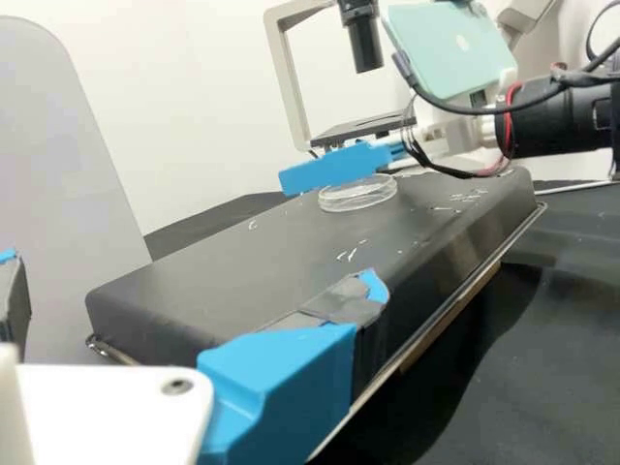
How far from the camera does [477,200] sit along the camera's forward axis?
0.354 meters

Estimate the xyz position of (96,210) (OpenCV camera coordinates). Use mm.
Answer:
(-193, -21, 399)

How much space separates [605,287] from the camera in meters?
0.362

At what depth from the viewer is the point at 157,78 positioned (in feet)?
3.295

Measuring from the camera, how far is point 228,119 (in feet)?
3.612

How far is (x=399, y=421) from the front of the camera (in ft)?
0.917

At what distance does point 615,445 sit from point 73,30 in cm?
104.8

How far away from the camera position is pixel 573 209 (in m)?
0.528

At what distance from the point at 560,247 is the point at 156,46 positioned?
0.936m

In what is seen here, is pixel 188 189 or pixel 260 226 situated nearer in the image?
pixel 260 226

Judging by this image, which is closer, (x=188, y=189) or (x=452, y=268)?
(x=452, y=268)

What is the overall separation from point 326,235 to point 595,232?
0.300 meters

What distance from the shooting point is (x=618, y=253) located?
40.5 cm

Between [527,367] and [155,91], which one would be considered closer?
[527,367]

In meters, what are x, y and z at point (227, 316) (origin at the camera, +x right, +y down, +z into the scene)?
(-0.049, 0.050, 0.263)

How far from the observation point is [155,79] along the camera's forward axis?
3.288ft

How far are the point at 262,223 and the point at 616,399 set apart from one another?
0.311 metres

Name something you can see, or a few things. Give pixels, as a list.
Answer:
- dish (358,192)
